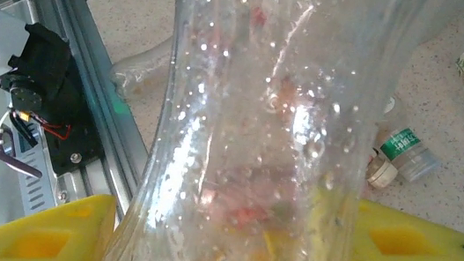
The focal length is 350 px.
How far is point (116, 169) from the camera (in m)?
0.456
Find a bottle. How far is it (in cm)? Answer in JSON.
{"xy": [397, 141], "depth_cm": 38.0}
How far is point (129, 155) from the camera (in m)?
0.471
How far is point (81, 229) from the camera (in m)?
0.069
